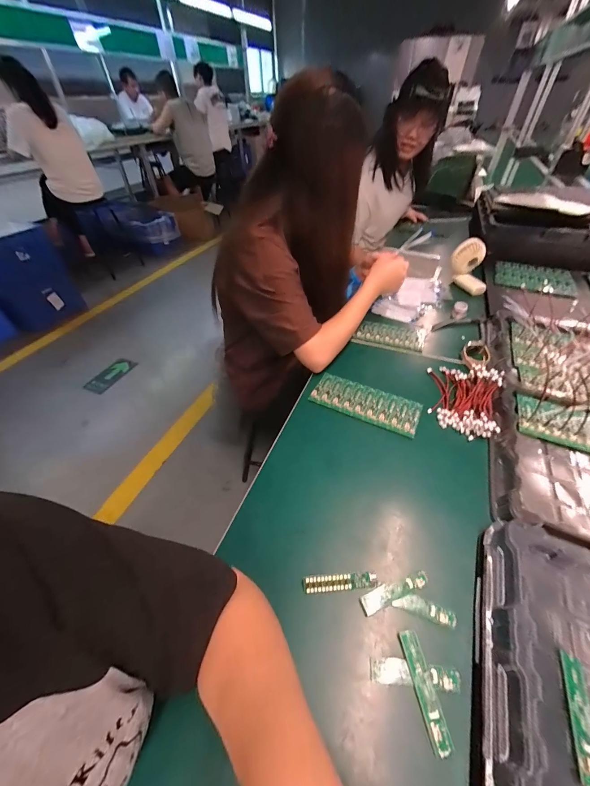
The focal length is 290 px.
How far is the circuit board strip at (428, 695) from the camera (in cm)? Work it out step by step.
Edge pixels: (406, 630), (446, 758)
Actual size ≈ 13.0 cm
Size in the image = √((446 - 406)² + (758 - 630)²) = 134 px
Depth = focal length · actual size / size in the image = 290 · 13.0 / 134 = 28.1 cm
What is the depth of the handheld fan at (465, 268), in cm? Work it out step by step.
Edge pixels: (472, 237), (472, 296)
Actual size ≈ 16.4 cm
Size in the image = 296 - 237 = 59 px
Depth = focal length · actual size / size in the image = 290 · 16.4 / 59 = 80.6 cm
